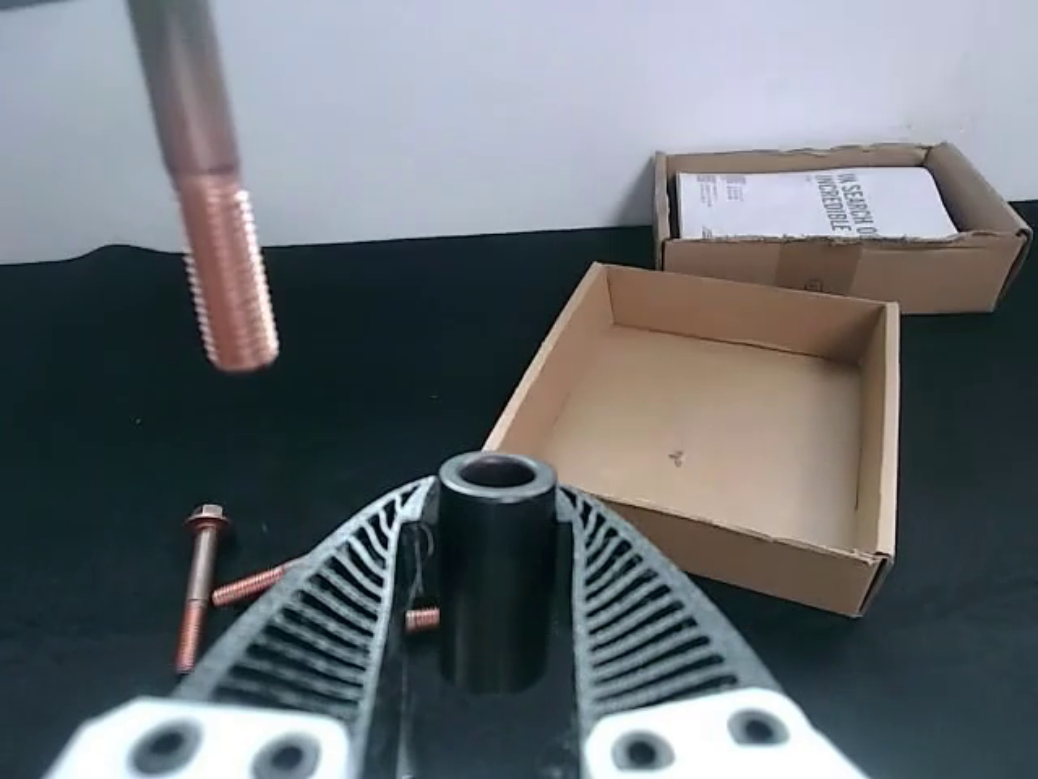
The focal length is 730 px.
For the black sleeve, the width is 2cm.
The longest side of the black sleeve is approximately 4cm.
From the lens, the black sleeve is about 12cm away.
